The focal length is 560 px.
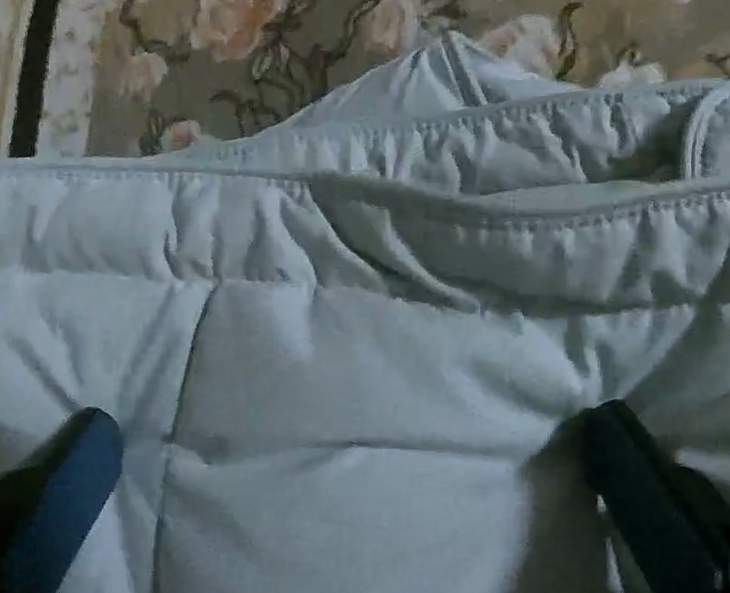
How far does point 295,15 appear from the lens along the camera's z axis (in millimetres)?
191

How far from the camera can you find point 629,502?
0.090 m

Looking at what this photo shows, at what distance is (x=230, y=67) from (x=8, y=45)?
11.4 cm

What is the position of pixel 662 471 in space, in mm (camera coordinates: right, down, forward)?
(51, 31, 84)

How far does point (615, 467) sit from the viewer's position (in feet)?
0.321

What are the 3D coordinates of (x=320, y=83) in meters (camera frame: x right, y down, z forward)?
(-0.016, -0.076, 0.191)

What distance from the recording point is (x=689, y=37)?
0.594 ft

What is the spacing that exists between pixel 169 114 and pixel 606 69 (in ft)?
0.543

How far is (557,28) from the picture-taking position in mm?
183

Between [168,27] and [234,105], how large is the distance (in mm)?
47

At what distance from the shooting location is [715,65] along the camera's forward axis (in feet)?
0.594

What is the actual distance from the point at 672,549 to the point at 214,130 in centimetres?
18.9

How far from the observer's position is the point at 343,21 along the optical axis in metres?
0.190

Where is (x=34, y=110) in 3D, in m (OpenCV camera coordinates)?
(-0.140, -0.077, 0.198)

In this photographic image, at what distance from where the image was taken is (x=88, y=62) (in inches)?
7.74

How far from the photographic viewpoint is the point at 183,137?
19.5 centimetres

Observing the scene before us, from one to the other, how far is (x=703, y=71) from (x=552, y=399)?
0.160 metres
